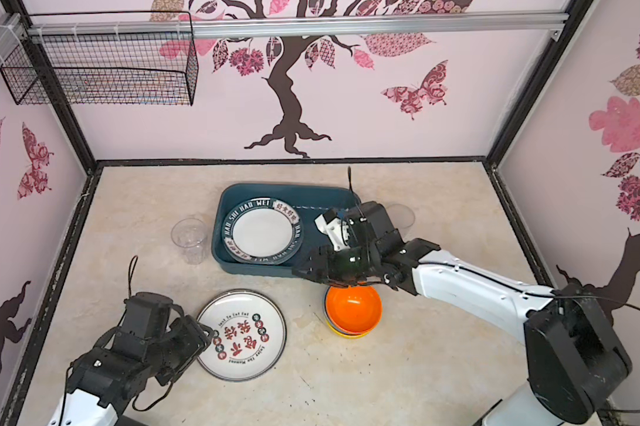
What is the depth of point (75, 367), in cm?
56.6
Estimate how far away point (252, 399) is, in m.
0.83
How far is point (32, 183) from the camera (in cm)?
100.4
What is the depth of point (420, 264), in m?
0.62
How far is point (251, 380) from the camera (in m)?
0.84
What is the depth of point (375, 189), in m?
1.18
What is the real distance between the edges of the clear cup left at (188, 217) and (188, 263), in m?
0.11
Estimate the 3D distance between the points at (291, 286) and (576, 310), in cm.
58.8
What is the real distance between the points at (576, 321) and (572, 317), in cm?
0.5
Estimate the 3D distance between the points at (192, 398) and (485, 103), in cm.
103.5
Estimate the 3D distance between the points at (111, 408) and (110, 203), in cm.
72.9
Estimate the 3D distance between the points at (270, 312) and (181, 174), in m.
0.51
